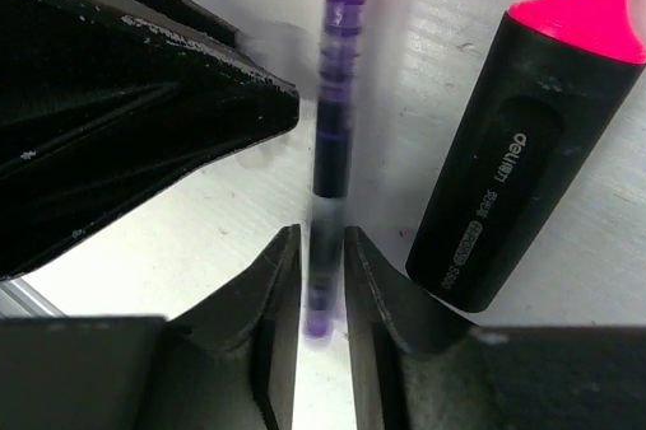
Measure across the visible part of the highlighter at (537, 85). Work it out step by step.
Physical size ≈ 2.7 cm
Endpoints: (488, 54), (605, 129)
Size in the image = √((605 - 488)² + (129 - 54)²) = 139 px
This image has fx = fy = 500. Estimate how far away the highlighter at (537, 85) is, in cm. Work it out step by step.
Distance = focal length × physical size / size in the image = 500 × 2.7 / 139 = 9.7 cm
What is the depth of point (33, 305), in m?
0.284
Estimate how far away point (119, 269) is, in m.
0.228
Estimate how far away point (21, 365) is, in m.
0.032
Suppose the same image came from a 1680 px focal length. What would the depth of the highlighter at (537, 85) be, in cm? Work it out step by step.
Distance = focal length × physical size / size in the image = 1680 × 2.7 / 139 = 32.6 cm
